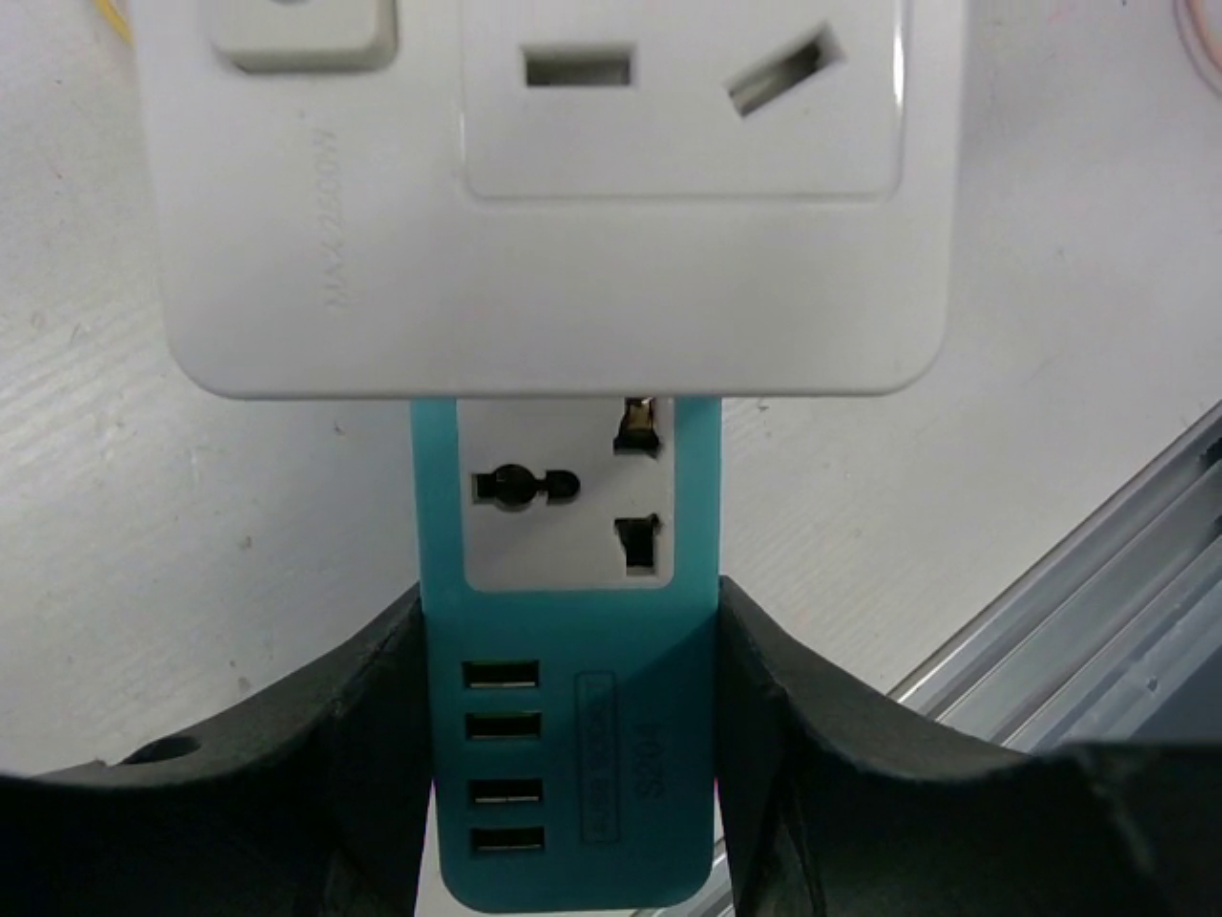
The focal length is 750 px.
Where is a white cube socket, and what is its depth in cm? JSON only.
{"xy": [554, 249], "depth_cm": 7.5}
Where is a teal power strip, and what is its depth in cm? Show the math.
Pixel: (568, 765)
Endpoints: (429, 656), (713, 653)
Span in pixels = √((713 − 429)² + (656 − 653)²) = 284 px
Physical span ≈ 4.6 cm
Depth = focal length × physical span / span in pixels = 750 × 4.6 / 284 = 12.1 cm
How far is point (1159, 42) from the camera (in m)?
0.28
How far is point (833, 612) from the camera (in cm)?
25.0
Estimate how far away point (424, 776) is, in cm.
12.0
